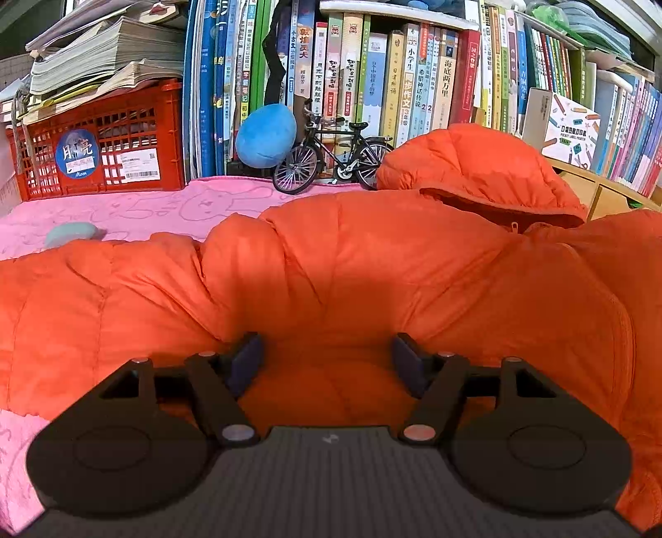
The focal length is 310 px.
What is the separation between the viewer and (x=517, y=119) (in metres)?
0.36

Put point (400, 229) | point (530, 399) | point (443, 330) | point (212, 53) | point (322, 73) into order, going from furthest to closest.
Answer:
point (322, 73)
point (212, 53)
point (400, 229)
point (443, 330)
point (530, 399)

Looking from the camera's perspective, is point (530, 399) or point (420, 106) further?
point (420, 106)

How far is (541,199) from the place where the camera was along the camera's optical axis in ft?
0.84

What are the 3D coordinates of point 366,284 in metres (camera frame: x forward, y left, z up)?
(0.162, -0.019, -0.008)

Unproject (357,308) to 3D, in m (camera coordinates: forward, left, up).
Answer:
(0.157, -0.014, -0.020)

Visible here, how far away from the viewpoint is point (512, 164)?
0.28 meters

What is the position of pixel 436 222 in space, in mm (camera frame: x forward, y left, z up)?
(187, -67, 29)

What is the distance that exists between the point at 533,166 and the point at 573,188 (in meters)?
0.15

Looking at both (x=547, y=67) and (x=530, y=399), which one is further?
(x=547, y=67)

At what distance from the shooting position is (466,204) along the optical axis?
0.825 feet

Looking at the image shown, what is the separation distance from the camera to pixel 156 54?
0.26 metres

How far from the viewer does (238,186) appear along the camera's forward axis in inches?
13.50

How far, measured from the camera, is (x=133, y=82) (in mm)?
206

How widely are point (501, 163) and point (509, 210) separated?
0.07 meters

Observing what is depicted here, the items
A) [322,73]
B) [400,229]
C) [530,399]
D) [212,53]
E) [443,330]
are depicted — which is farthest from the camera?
[322,73]

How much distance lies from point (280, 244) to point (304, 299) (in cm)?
3.1

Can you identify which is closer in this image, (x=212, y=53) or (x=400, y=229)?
(x=400, y=229)

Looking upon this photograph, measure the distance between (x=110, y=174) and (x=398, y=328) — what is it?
16.11 inches

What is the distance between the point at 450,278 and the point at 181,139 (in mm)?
331

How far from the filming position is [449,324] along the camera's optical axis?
0.15m

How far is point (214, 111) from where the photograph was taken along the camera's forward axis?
316 mm

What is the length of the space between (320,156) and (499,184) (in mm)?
197
